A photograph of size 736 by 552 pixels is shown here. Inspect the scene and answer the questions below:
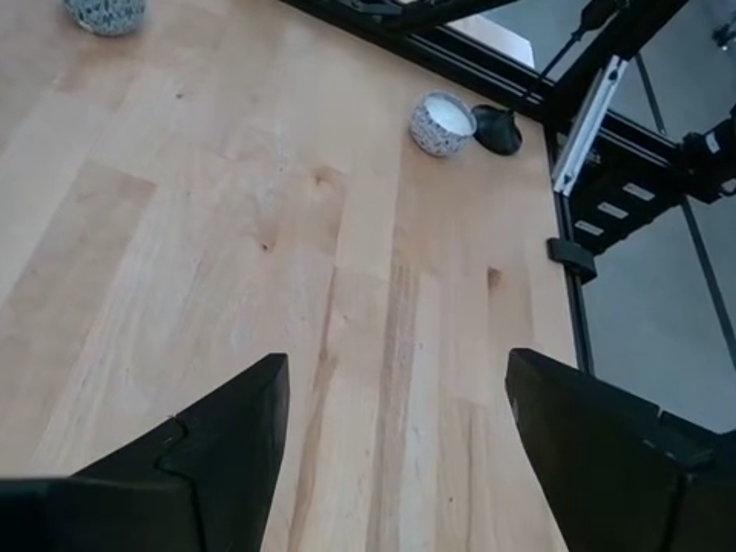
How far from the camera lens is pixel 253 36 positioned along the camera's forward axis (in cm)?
47.1

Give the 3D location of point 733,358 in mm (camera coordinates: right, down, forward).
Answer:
(1489, 335, 2061)

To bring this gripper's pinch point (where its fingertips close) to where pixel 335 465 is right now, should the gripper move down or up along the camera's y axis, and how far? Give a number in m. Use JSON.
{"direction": "down", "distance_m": 0.097}

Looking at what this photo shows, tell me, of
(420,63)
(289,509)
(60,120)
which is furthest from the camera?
(420,63)

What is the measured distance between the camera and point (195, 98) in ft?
1.32

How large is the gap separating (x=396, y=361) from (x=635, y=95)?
3198mm

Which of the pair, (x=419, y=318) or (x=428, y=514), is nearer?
(x=428, y=514)

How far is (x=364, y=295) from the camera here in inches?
14.87

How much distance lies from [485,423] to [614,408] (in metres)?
0.31

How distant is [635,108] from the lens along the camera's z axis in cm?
285.7

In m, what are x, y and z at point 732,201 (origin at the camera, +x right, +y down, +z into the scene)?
(1.996, -0.407, 2.783)

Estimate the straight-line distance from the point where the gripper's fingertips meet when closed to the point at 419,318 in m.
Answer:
0.28

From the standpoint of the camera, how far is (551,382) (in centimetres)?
8.8

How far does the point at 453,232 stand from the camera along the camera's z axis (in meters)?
0.45

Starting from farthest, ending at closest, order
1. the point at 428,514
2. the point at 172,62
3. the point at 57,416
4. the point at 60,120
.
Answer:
the point at 172,62
the point at 60,120
the point at 428,514
the point at 57,416

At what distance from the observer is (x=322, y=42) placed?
511 mm

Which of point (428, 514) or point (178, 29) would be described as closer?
point (428, 514)

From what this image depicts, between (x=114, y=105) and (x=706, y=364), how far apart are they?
2.24m

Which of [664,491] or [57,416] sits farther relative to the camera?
[57,416]

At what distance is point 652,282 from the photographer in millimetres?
2074

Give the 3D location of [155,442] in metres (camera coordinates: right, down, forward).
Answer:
(-0.029, 0.023, 0.066)

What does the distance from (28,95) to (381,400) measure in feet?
1.07

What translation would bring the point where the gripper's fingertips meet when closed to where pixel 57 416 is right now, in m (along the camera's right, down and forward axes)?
(-0.171, 0.054, 0.145)

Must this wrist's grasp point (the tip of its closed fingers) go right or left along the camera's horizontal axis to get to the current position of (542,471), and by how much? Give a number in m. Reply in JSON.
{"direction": "right", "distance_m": 0.027}

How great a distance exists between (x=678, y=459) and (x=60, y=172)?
1.204 feet

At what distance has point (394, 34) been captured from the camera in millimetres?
540

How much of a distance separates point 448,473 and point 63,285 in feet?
0.89
